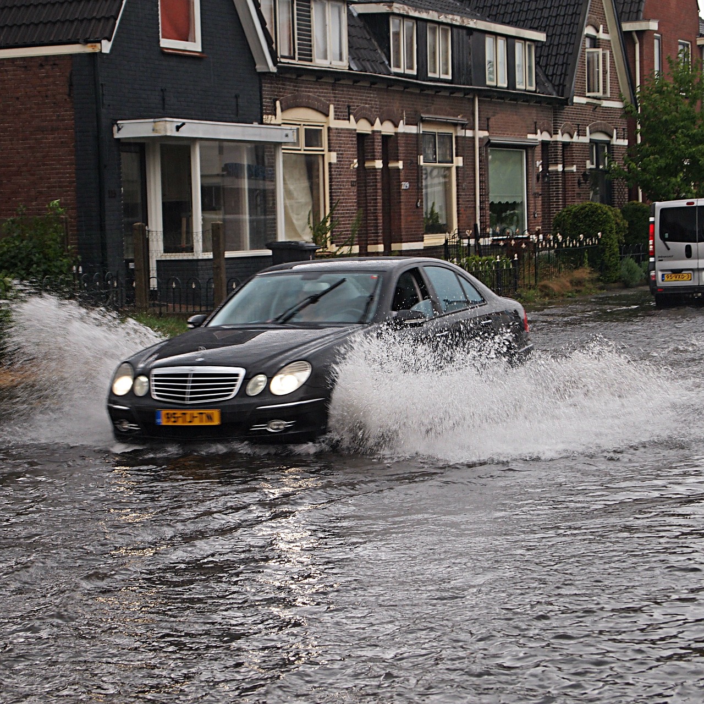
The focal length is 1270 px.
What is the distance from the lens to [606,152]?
1587 inches

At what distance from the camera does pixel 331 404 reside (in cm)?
941

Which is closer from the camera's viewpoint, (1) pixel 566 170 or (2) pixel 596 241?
(2) pixel 596 241

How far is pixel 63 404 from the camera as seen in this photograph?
1210 cm

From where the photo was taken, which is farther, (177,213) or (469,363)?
(177,213)

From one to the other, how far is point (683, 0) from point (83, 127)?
30.2 m

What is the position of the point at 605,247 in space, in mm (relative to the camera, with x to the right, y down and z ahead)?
(6050, -2490, 30359)

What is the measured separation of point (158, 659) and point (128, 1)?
1898 centimetres

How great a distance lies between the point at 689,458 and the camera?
347 inches

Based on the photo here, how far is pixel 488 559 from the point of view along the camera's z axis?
626 cm

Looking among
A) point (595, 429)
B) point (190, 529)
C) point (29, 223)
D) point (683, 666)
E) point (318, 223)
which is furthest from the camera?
point (318, 223)

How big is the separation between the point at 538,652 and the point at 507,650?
4.8 inches

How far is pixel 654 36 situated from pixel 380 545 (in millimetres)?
39810

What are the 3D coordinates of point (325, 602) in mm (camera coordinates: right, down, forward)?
(-118, 1107, 5617)

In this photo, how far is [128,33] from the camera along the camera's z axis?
22.2 meters

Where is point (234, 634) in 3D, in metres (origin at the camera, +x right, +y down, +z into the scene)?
(-0.48, 1.16, 5.22)

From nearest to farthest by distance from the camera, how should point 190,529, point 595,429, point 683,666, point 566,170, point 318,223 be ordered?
point 683,666 < point 190,529 < point 595,429 < point 318,223 < point 566,170

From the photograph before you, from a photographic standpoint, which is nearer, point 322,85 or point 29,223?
point 29,223

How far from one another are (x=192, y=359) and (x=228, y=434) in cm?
69

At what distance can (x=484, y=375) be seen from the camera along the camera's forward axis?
35.8ft

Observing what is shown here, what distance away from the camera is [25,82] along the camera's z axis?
21875 millimetres

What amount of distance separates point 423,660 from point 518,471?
12.6ft

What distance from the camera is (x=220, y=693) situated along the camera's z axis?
4.56m
